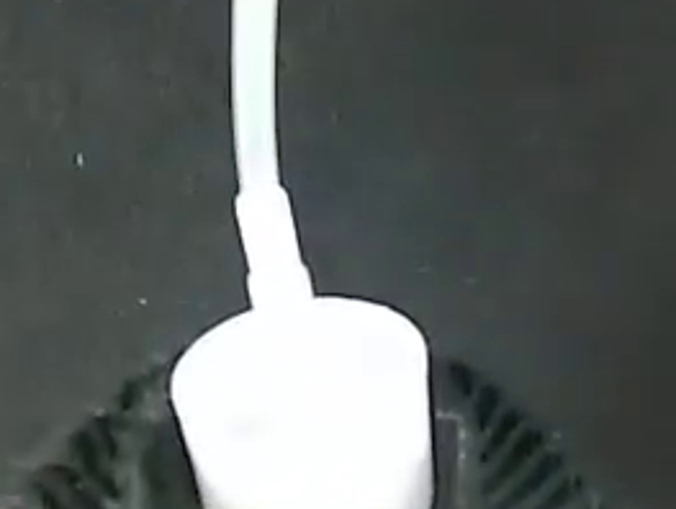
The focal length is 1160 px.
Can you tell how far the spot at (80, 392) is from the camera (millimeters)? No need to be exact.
193
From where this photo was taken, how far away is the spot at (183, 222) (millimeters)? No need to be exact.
191
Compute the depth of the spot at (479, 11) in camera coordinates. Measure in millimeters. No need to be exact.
189
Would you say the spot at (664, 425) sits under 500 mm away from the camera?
Yes
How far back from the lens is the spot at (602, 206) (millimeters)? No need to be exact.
192
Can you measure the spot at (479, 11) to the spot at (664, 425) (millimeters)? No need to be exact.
76
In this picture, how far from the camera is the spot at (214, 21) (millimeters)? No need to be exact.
189
